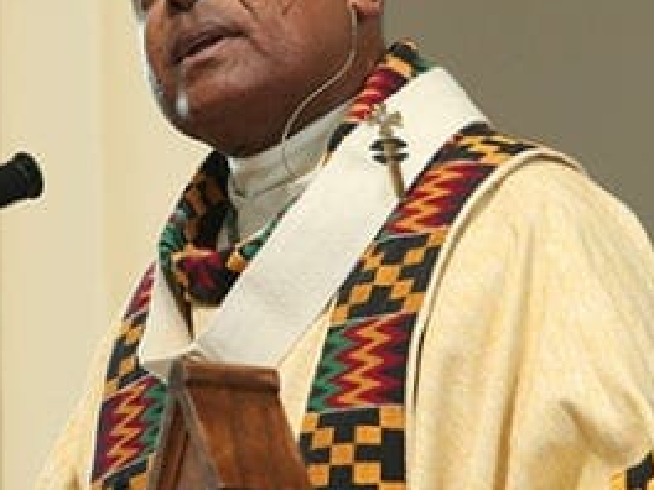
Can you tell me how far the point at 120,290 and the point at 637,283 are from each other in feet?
12.3

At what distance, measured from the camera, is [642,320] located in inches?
312

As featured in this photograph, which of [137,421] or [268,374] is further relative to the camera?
[137,421]

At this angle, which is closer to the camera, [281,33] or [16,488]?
[281,33]

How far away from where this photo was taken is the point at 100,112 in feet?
40.2

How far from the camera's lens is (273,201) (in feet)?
29.4

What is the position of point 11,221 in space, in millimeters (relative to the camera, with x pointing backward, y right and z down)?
(-12280, -545, -41)

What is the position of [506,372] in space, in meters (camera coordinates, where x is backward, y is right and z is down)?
(-7.94, 0.20, 0.14)

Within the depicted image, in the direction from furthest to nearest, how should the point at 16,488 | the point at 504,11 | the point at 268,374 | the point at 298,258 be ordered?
the point at 504,11, the point at 16,488, the point at 298,258, the point at 268,374

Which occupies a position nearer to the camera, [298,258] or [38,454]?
[298,258]

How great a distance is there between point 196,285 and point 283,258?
31cm

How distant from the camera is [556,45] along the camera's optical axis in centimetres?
1440

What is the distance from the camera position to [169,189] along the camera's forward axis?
11609 mm

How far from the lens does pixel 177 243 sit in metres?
8.93

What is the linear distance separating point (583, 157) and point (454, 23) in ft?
1.28

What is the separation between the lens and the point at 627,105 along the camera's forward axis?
1452 centimetres

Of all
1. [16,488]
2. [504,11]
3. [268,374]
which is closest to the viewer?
[268,374]

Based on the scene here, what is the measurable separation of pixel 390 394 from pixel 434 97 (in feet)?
2.63

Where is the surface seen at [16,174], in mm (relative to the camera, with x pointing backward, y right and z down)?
(-7858, -343, -78)

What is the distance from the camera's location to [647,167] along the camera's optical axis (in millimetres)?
14515

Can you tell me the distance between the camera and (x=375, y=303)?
27.2ft

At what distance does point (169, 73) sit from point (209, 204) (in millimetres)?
361

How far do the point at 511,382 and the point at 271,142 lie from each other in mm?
1035
